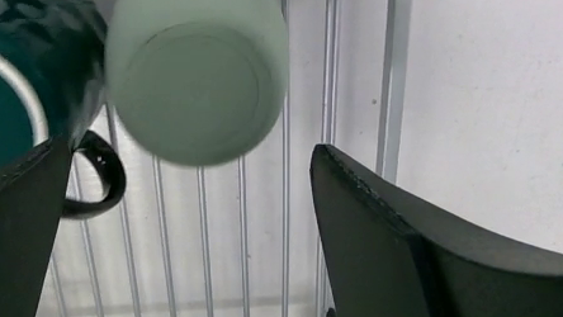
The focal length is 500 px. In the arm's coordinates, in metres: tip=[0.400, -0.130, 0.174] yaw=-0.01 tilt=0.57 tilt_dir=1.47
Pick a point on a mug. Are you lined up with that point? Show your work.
Mug: pixel (198, 39)
Going straight down, the gripper lands at: (188, 144)
Error right in the image ≈ 0.003 m
Error up in the image ≈ 0.033 m
Image right, in the arm's axes = (cos(yaw), sin(yaw)) = (cos(-0.01), sin(-0.01)) = (1.000, -0.010)
Image up, in the arm's axes = (-sin(yaw), cos(yaw)) = (0.010, 1.000)
Move = error right * image right + error up * image up = 0.003 * (1.000, -0.010) + 0.033 * (0.010, 1.000) = (0.003, 0.033) m
Target = tip + move = (0.400, -0.130) + (0.003, 0.033) = (0.403, -0.097) m
Distance to move = sqrt(0.003^2 + 0.033^2) = 0.033 m
Lined up (within 0.02 m)? 0.033 >= 0.02, so no
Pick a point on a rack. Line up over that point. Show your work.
Rack: pixel (192, 289)
Going straight down, the gripper lands at: (188, 144)
Error right in the image ≈ 0.003 m
Error up in the image ≈ -0.190 m
Image right, in the arm's axes = (cos(yaw), sin(yaw)) = (cos(-0.01), sin(-0.01)) = (1.000, -0.010)
Image up, in the arm's axes = (-sin(yaw), cos(yaw)) = (0.010, 1.000)
Move = error right * image right + error up * image up = 0.003 * (1.000, -0.010) + (-0.190) * (0.010, 1.000) = (0.001, -0.190) m
Target = tip + move = (0.400, -0.130) + (0.001, -0.190) = (0.401, -0.320) m
Distance to move = sqrt(0.001^2 + (-0.190)^2) = 0.190 m
Lined up already (within 0.02 m)? 0.190 >= 0.02, so no
